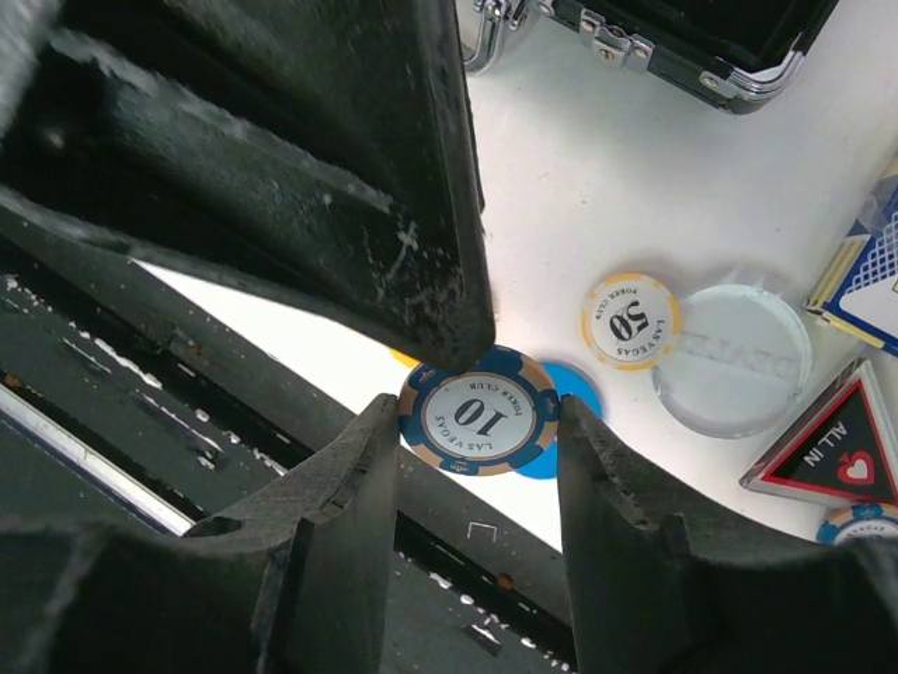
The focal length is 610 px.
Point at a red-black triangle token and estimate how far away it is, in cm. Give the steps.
Position in the image: (831, 464)
Opposite edges: (741, 482), (891, 432)
Size in the image = √((891 - 741)² + (482 - 432)²) = 158 px
True size ≈ 6.2 cm
Depth = focal length · true size / size in the image = 610 · 6.2 / 158 = 23.9 cm
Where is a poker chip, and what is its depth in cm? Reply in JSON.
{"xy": [869, 520], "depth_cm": 23.9}
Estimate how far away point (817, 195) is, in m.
0.240
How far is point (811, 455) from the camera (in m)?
0.243
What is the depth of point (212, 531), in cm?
6.9
